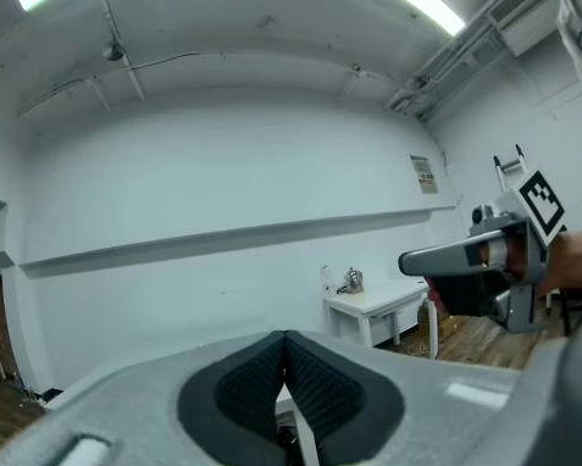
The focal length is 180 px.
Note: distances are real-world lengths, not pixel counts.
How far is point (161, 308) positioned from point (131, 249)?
1.944ft

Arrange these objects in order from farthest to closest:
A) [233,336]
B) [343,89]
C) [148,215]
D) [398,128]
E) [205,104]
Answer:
[398,128], [343,89], [205,104], [148,215], [233,336]

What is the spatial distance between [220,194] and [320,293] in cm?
123.1

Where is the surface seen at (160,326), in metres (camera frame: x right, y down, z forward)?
(-1.102, 0.779, 1.236)

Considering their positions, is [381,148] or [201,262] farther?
[381,148]

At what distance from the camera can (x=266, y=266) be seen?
156.0 cm

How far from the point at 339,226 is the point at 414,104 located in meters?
2.383

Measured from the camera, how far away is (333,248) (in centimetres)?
173.9

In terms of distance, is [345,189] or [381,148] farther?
[381,148]

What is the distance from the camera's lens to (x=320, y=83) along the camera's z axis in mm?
1856

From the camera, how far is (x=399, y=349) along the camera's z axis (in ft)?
5.089

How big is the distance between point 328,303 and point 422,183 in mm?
1971

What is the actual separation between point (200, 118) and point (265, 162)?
2.655ft

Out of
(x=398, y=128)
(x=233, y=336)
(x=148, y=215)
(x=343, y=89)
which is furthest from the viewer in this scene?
(x=398, y=128)

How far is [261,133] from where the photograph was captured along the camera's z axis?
5.442ft

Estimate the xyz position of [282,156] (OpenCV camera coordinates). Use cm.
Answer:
(-7.7, -71.3, 165.7)

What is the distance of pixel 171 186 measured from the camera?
1.363 m

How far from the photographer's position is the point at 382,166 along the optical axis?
1.957m

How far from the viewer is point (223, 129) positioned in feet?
5.161

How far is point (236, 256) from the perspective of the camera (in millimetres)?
1519

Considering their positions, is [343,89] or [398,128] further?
[398,128]

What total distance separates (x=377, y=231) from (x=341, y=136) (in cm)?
111.7

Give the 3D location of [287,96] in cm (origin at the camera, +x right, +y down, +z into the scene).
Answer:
(-3.1, -154.4, 184.0)
